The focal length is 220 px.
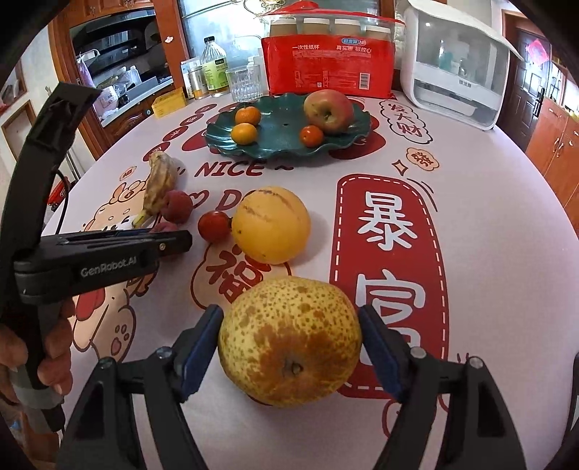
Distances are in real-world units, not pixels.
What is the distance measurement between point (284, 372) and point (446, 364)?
68 mm

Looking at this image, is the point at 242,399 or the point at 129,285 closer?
the point at 242,399

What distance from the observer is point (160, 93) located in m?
1.187

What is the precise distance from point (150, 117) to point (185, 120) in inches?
10.96

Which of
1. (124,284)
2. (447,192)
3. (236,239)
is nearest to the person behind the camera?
(236,239)

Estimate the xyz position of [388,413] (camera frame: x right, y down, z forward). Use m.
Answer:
(0.061, 0.103, 0.099)

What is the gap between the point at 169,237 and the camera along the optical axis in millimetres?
151

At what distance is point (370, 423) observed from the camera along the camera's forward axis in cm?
9.7

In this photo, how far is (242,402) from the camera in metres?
0.112

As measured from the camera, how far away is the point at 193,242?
0.189 metres

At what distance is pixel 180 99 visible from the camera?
0.478m

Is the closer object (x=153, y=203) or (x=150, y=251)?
(x=150, y=251)

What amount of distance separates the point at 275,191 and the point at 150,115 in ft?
5.770

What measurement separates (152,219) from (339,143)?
231mm

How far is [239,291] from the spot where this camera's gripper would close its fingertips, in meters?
0.049

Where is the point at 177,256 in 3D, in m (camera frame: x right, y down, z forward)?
(-0.102, 0.007, 0.182)

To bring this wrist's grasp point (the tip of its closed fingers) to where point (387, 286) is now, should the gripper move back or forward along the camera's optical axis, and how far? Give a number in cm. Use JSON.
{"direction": "forward", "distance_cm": 2.0}

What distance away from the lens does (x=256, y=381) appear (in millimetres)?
78

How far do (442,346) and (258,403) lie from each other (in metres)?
0.130

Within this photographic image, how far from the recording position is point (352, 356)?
0.087 meters

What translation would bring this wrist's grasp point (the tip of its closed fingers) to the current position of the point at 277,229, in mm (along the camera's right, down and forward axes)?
(-9, -48, 3)

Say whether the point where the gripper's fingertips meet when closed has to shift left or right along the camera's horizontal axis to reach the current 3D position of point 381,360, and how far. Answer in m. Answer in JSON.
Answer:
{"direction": "right", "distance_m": 0.037}

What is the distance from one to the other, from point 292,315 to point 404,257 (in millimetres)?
121

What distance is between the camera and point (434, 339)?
4.78 inches

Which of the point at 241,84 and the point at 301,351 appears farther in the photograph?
the point at 241,84

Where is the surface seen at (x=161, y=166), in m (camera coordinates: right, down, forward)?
(-0.155, -0.099, 0.220)

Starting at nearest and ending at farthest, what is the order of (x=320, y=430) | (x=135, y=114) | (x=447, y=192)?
1. (x=320, y=430)
2. (x=447, y=192)
3. (x=135, y=114)
